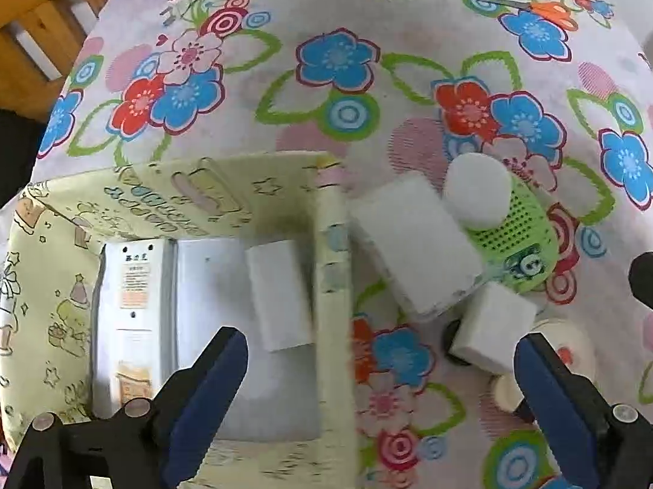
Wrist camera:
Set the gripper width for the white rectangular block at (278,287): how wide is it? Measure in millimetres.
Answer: 29 mm.
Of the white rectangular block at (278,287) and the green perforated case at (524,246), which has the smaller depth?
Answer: The white rectangular block.
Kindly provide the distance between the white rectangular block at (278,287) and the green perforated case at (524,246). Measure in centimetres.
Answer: 16.8 cm.
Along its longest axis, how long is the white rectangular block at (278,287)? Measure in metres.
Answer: 0.056 m.
